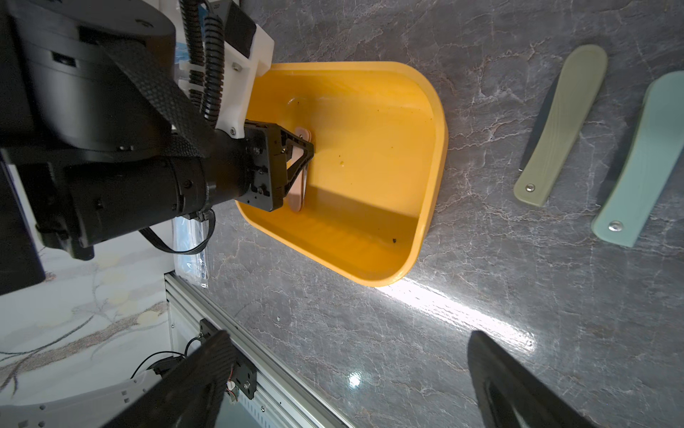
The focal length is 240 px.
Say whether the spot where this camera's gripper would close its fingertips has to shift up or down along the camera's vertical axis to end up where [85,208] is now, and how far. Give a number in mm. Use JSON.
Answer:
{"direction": "up", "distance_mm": 51}

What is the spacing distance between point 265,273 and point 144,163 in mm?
289

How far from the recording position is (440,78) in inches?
8.16

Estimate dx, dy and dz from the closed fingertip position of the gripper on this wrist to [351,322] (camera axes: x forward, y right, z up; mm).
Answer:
(213, 6, -85)

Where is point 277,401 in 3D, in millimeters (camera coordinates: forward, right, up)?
(432, -125, -325)

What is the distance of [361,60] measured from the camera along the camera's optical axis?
24.6cm

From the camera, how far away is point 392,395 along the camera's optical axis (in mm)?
289

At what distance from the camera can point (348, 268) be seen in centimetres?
21.6

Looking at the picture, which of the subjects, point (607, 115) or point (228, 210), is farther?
point (228, 210)

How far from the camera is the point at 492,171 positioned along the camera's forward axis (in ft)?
0.646

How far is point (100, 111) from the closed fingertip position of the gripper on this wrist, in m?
0.146

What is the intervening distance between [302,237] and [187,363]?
18.8 centimetres

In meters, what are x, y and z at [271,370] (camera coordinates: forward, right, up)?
(0.438, -0.136, -0.275)

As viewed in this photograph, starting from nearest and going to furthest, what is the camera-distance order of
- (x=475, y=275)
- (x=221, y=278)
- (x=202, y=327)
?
(x=475, y=275) → (x=221, y=278) → (x=202, y=327)

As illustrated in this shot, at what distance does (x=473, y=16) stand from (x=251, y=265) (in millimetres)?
425

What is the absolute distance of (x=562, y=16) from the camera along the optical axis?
0.160 metres

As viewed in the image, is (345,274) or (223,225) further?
(223,225)

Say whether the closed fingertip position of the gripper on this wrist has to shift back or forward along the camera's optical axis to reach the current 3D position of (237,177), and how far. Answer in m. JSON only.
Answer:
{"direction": "forward", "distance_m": 0.108}

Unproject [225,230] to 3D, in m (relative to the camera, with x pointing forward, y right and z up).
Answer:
(0.455, -0.229, -0.040)

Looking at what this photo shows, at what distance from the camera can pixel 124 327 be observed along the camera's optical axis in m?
0.647

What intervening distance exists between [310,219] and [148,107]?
0.653 feet

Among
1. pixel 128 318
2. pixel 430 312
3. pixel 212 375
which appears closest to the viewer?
pixel 212 375

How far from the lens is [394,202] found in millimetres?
245

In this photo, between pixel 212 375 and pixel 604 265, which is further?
pixel 604 265

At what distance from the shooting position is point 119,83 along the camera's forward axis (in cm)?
10.8

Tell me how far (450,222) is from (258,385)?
47.6 centimetres

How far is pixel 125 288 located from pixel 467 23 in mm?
867
